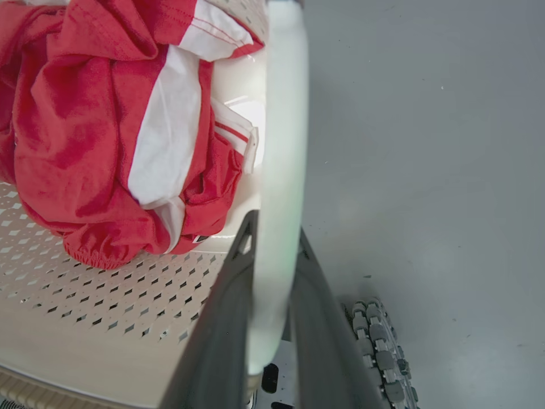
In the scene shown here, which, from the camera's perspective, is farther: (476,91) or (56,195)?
(476,91)

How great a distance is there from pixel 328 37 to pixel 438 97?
0.189 meters

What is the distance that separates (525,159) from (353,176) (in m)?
0.253

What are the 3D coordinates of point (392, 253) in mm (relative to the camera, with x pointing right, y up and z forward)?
(207, -84, 497)

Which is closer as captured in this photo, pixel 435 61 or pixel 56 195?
pixel 56 195

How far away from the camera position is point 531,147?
41.3 centimetres

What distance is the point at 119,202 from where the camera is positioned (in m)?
0.227

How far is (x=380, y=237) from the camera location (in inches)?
19.44

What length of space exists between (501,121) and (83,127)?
52.7 centimetres

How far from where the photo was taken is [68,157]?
213mm

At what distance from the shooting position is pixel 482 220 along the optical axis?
45.3 cm

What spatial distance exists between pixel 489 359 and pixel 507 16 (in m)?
0.566

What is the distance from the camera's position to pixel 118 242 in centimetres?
23.8

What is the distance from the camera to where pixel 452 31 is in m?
0.393

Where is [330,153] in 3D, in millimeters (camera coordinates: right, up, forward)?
(95, 87, 472)

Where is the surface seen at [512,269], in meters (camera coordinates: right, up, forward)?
(0.397, -0.107, 0.464)

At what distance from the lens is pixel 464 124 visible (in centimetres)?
42.2

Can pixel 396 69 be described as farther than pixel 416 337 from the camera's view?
No

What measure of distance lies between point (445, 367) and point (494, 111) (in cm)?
46.6

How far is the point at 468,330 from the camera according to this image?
1.665ft

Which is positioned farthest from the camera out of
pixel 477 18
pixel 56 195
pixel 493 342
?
pixel 493 342

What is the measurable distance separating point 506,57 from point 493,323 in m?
0.434

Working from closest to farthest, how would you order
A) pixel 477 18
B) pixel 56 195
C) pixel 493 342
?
pixel 56 195 → pixel 477 18 → pixel 493 342
